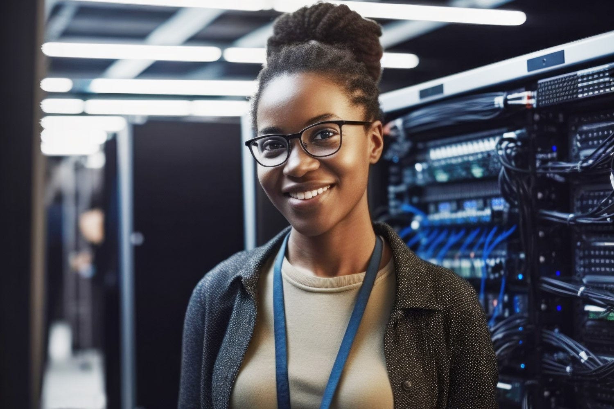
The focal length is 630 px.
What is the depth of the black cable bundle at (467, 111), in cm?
183.7
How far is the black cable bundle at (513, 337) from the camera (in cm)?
168.8
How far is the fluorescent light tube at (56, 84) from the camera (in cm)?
750.8
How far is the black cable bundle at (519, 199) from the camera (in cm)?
166.9
